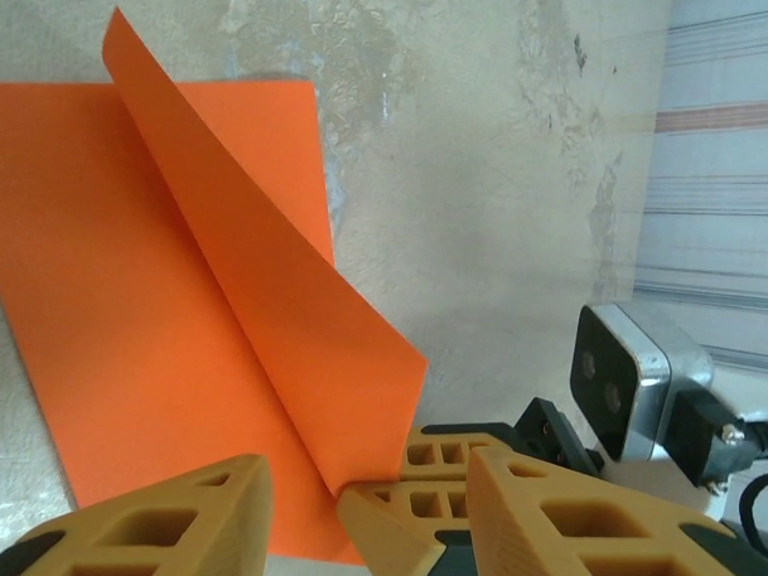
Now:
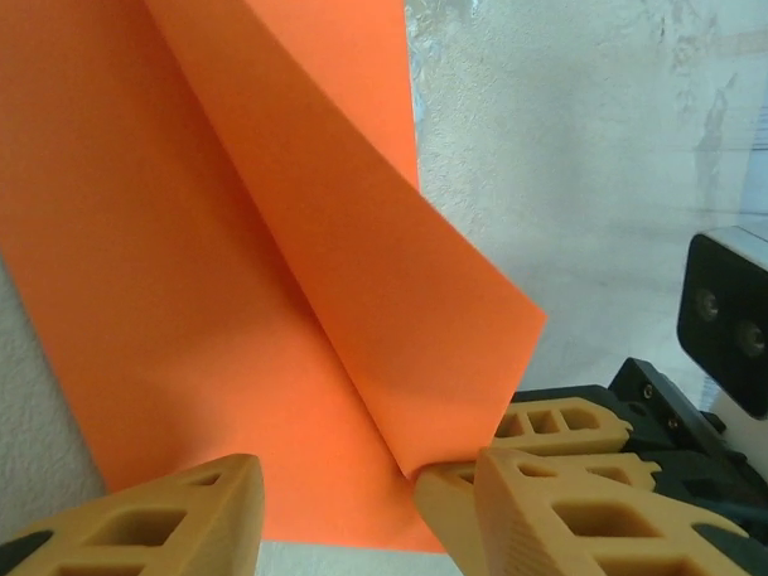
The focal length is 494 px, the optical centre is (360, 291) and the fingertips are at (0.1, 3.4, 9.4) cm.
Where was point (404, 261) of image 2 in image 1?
[320, 321]
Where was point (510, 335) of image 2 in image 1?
[402, 377]
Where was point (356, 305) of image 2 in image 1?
[285, 354]
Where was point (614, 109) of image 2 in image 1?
[510, 187]
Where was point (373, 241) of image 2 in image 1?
[297, 306]
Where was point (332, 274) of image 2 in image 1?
[266, 330]
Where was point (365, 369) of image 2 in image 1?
[297, 403]
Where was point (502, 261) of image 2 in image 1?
[412, 315]
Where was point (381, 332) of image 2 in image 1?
[304, 374]
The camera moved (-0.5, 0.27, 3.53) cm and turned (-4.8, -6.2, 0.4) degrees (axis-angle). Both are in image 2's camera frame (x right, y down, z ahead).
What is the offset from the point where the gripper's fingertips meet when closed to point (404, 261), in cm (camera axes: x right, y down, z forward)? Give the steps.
Same point in image 1: (320, 321)
Lens distortion: small
Without the rotation = (320, 321) rotated by (4.8, 6.2, -0.4) degrees = (374, 280)
Disparity in x = 374 - 404 = -30 px
Pixels from centre = 374 - 360 = 14 px
Depth = (focal length * move right - pixels from centre * move ahead) / disparity = (494 * (-0.5) - 14 * 3.53) / (-30) = (-247 - 49.42) / (-30) = -296.42 / (-30) = 9.9 cm
Right of the camera = (x - centre x) * depth / focal length = (404 - 360) * 9.9 / 494 = 0.9 cm
Down from the camera = (y - centre y) * depth / focal length = (261 - 291) * 9.9 / 494 = -0.6 cm
Offset = (right, down, depth) - fingertips = (0.9, -0.6, 9.9) - (0.1, 3.4, 9.4) = (0.8, -4.0, 0.5) cm
Between the fingers? no
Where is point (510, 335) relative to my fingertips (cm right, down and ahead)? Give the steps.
Same point in image 1: (402, 377)
Lens distortion: small
Without the rotation = (402, 377) rotated by (4.8, 6.2, -0.4) degrees = (456, 335)
Disparity in x = 456 - 510 = -54 px
Pixels from centre = 456 - 360 = 96 px
Depth = (focal length * move right - pixels from centre * move ahead) / disparity = (494 * (-0.5) - 96 * 3.53) / (-54) = (-247 - 338.88) / (-54) = -585.88 / (-54) = 10.8 cm
Right of the camera = (x - centre x) * depth / focal length = (510 - 360) * 10.8 / 494 = 3.3 cm
Down from the camera = (y - centre y) * depth / focal length = (335 - 291) * 10.8 / 494 = 1.0 cm
Offset = (right, down, depth) - fingertips = (3.3, 1.0, 10.8) - (0.1, 3.4, 9.4) = (3.2, -2.4, 1.4) cm
Between the fingers? no
